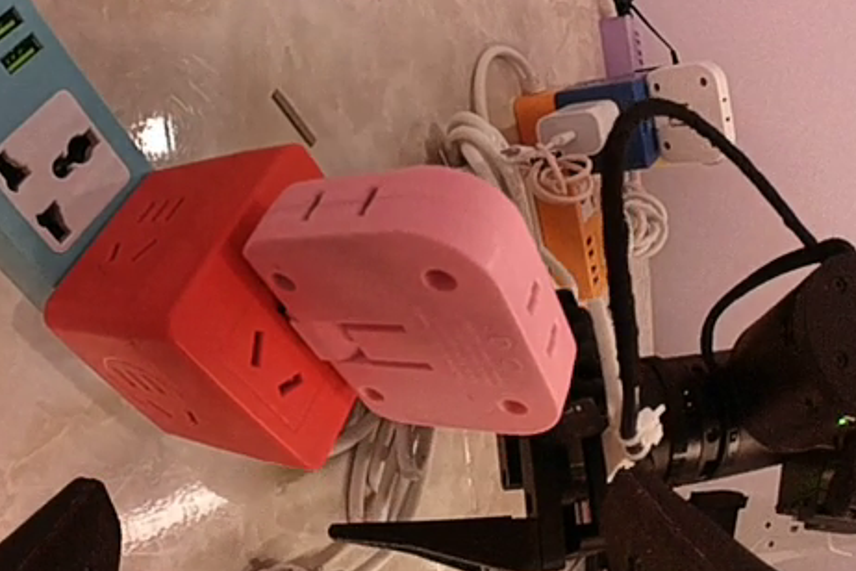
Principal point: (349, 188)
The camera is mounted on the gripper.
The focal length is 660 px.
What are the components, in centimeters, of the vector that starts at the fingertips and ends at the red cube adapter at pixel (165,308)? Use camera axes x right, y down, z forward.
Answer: [-3.8, -2.7, 3.1]
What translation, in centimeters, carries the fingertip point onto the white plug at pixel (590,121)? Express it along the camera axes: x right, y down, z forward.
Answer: [14.2, -9.1, 27.8]
